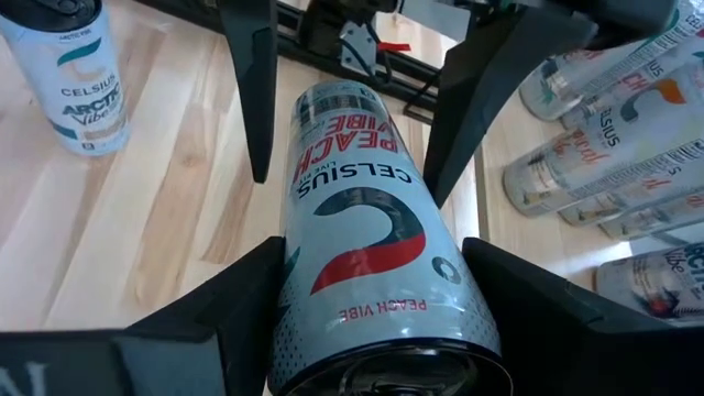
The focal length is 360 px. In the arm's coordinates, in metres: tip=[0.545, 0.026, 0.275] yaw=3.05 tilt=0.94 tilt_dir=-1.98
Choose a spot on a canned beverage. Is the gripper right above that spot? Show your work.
Canned beverage: pixel (617, 150)
Going straight down, the gripper lands at: (384, 255)
Error right in the picture ~ 0.193 m
Error up in the picture ~ 0.108 m
Picture right, in the arm's axes = (cos(yaw), sin(yaw)) = (cos(3.05), sin(3.05)) = (-0.996, 0.091)
Picture up, in the arm's axes = (-sin(yaw), cos(yaw)) = (-0.091, -0.996)
Move = error right * picture right + error up * picture up = 0.193 * (-0.996, 0.091) + 0.108 * (-0.091, -0.996) = (-0.202, -0.090) m
New position = tip + move = (0.545, 0.026) + (-0.202, -0.090) = (0.343, -0.064) m
Distance to move = sqrt((-0.202)**2 + (-0.090)**2) = 0.221 m
Lined up (within 0.02 m)? 0.221 >= 0.02, so no
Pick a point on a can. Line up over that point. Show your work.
Can: pixel (55, 31)
Going straight down, the gripper lands at: (384, 255)
Error right in the picture ~ -0.156 m
Error up in the picture ~ 0.144 m
Picture right, in the arm's axes = (cos(yaw), sin(yaw)) = (cos(3.05), sin(3.05)) = (-0.996, 0.091)
Picture up, in the arm's axes = (-sin(yaw), cos(yaw)) = (-0.091, -0.996)
Move = error right * picture right + error up * picture up = -0.156 * (-0.996, 0.091) + 0.144 * (-0.091, -0.996) = (0.142, -0.158) m
New position = tip + move = (0.545, 0.026) + (0.142, -0.158) = (0.687, -0.132) m
Distance to move = sqrt(0.142**2 + (-0.158)**2) = 0.212 m
Lined up before moving (within 0.02 m)? 0.212 >= 0.02, so no
